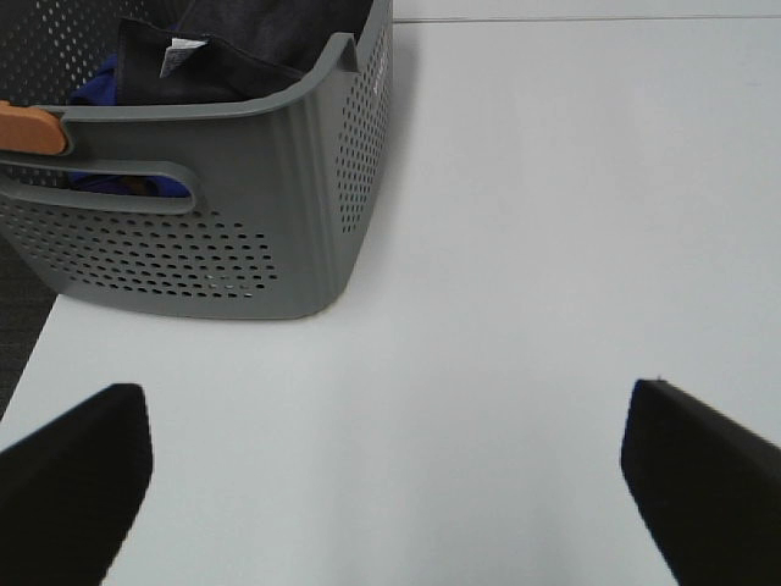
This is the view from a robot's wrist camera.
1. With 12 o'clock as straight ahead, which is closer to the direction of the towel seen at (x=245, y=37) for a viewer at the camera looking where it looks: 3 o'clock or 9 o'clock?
9 o'clock.
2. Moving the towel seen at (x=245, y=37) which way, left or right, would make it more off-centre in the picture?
Left.
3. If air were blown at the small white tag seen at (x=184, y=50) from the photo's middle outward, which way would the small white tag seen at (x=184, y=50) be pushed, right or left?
Left.
